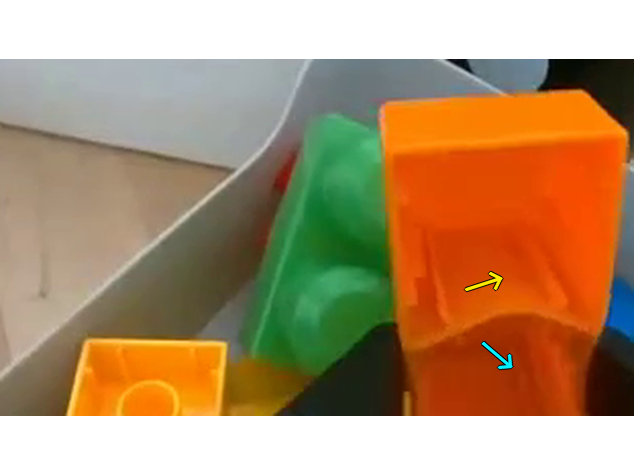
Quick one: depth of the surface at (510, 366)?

9.3 cm

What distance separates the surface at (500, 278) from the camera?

8.9 cm

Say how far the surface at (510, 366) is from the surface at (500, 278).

1.4 cm

